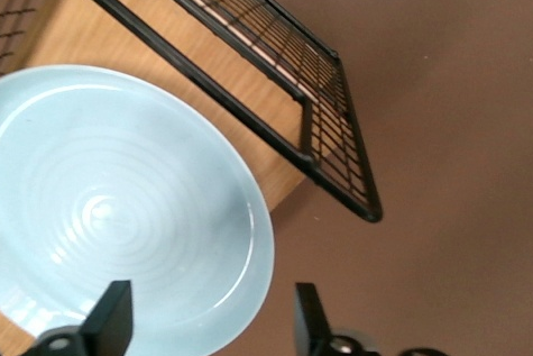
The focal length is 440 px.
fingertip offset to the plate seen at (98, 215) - Left: 3 inches, up: 1 inch and forward: 3 inches
